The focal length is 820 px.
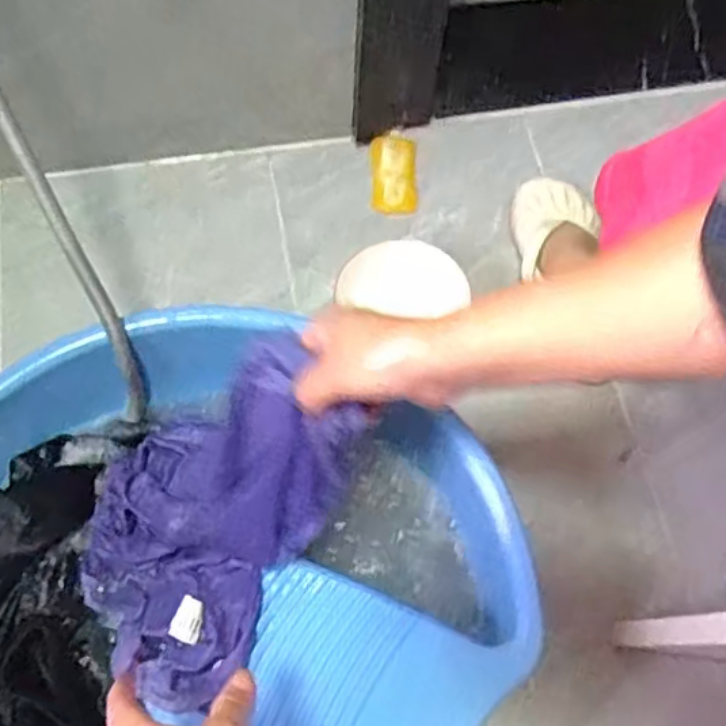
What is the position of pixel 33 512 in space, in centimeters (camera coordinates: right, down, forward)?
(-27.4, 12.4, 67.0)

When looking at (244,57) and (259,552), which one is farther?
(244,57)

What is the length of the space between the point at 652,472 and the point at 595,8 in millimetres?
585

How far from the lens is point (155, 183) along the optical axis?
3.042 ft

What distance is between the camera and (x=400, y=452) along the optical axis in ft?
2.288

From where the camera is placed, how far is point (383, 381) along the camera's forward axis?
43.7cm

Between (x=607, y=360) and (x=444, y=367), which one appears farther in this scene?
(x=444, y=367)

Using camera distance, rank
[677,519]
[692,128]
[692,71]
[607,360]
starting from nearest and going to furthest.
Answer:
[607,360], [692,128], [677,519], [692,71]

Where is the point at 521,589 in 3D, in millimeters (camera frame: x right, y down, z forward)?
(113, 161, 579)

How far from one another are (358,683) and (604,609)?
1.101 feet

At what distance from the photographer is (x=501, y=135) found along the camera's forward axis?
3.157 ft

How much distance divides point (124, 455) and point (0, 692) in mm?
207

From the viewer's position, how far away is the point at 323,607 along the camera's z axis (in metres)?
0.590

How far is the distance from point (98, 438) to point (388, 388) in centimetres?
37.1

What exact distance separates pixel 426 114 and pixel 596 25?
25.9 cm

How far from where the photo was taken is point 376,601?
22.97 inches

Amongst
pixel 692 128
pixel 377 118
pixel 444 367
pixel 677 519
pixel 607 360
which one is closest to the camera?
pixel 607 360

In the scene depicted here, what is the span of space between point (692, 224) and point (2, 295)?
738 millimetres

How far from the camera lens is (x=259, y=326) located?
0.661m

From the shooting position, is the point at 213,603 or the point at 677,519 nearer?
the point at 213,603

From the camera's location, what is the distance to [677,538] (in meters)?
0.787

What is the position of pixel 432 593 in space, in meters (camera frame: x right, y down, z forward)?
(0.055, 0.184, 0.648)

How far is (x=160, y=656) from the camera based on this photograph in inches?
23.95
